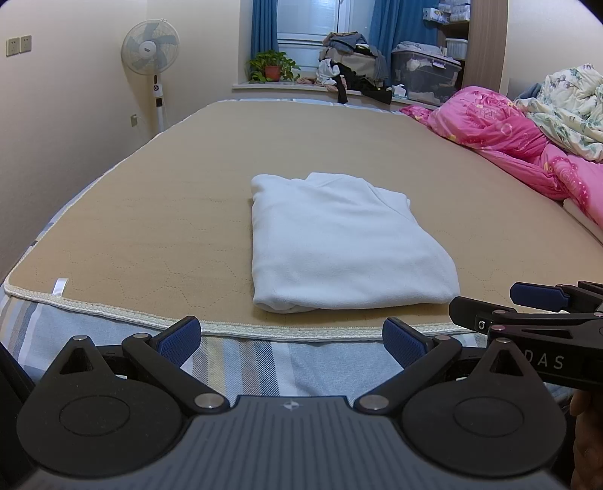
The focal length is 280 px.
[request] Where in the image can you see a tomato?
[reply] I can't spot any tomato.
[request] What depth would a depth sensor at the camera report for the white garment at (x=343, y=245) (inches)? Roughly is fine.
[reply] 12 inches
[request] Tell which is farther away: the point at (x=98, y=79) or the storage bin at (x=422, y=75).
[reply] The storage bin at (x=422, y=75)
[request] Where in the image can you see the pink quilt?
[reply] (x=509, y=140)
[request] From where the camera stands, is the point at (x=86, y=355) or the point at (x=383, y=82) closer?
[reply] The point at (x=86, y=355)
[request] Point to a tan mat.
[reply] (x=151, y=226)
